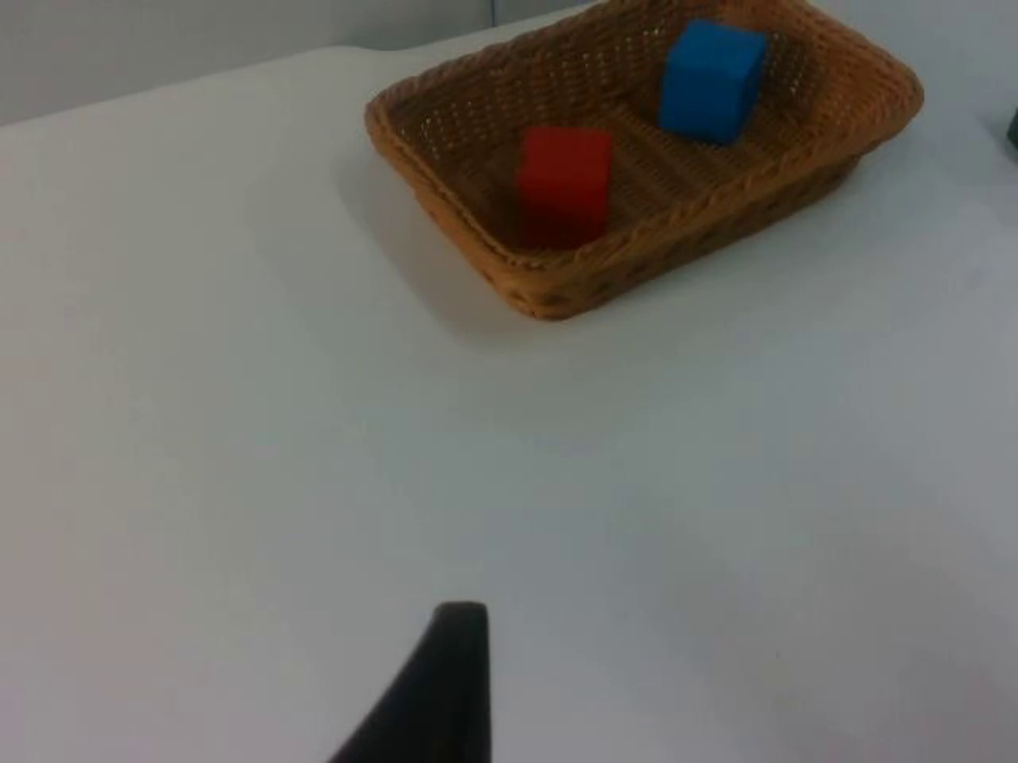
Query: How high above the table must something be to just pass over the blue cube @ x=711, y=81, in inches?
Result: 2.6 inches
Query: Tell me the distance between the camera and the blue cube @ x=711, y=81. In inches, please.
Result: 23.2 inches
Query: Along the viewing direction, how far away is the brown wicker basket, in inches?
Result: 24.0 inches
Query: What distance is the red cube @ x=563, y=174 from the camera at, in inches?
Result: 20.7 inches
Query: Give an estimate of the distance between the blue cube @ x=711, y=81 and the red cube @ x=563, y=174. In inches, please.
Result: 5.1 inches
